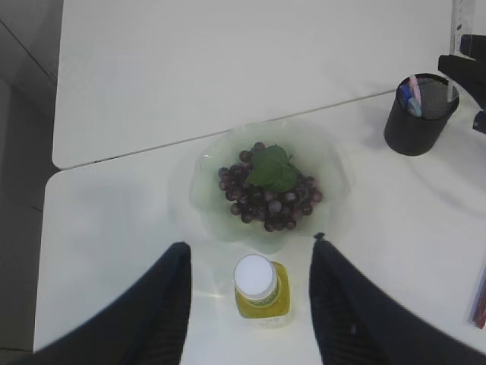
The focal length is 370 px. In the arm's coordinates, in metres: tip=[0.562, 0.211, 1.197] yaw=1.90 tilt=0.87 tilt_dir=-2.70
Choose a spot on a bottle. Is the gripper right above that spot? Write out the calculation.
Bottle: at (262, 292)
Spot straight below the gripper: (287, 349)
Gap right in the picture ≈ -0.016 m
Gap up in the picture ≈ 0.036 m
Picture right, in the arm's axes = (cos(yaw), sin(yaw)) = (cos(1.90), sin(1.90)) = (-0.323, 0.946)
Picture up, in the arm's axes = (-sin(yaw), cos(yaw)) = (-0.946, -0.323)
Move = gap right · picture right + gap up · picture up = -0.016 · (-0.323, 0.946) + 0.036 · (-0.946, -0.323) = (-0.029, -0.027) m
Target = tip + move = (0.562, 0.211) + (-0.029, -0.027) = (0.533, 0.184) m
Distance to move = √((-0.029)² + (-0.027)²) = 0.040 m
Lined up (within 0.02 m)? 0.040 ≥ 0.02, so no
